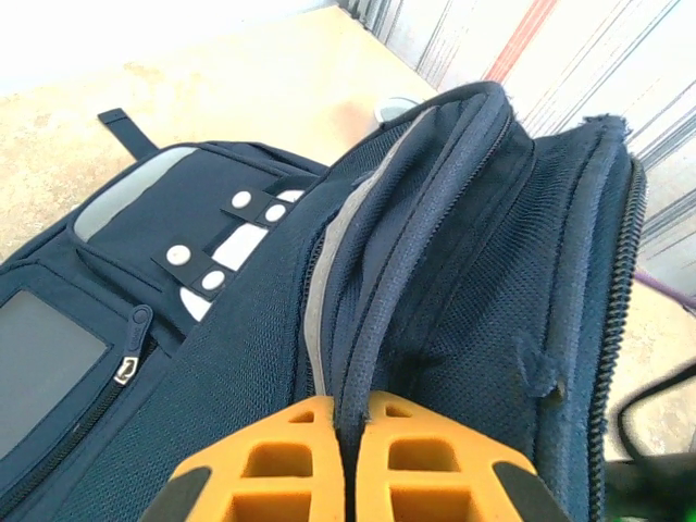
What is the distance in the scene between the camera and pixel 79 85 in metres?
0.44

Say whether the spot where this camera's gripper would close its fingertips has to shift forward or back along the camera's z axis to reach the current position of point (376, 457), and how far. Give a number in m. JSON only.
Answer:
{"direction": "back", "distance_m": 0.029}

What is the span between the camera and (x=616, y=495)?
164mm

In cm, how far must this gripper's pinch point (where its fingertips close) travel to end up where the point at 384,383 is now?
1.1

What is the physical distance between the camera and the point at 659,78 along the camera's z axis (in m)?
0.48

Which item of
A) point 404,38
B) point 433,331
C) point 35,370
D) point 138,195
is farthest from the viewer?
point 404,38

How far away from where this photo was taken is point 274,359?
0.451 feet

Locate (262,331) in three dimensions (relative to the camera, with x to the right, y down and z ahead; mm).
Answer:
(-28, 25, 145)

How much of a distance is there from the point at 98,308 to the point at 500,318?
272mm

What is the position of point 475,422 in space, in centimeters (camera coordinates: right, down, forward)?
(2.6, 3.3, 8.4)

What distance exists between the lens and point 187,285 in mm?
294

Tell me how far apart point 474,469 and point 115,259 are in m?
0.29

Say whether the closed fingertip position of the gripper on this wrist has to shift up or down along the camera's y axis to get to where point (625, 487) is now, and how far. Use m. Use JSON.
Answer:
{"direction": "down", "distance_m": 0.056}

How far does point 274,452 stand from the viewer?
0.07 meters

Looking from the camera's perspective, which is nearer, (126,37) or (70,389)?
(70,389)

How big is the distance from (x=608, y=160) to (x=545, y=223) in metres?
0.02

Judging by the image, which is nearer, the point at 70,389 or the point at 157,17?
the point at 70,389

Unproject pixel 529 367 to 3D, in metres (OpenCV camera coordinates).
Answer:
(0.036, 0.021, 0.082)

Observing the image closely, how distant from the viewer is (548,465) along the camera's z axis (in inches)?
2.92

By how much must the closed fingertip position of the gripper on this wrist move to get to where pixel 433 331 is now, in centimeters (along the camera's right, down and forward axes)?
(2.0, -1.7, 0.4)

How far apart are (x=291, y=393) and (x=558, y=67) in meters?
0.58

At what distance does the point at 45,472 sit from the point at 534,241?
27.1cm

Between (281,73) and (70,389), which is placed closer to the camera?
(70,389)

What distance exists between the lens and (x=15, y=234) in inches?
13.62

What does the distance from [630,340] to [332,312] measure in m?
0.50

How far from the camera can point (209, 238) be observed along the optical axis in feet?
1.05

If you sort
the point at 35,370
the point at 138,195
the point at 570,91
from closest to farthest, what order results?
the point at 35,370, the point at 138,195, the point at 570,91
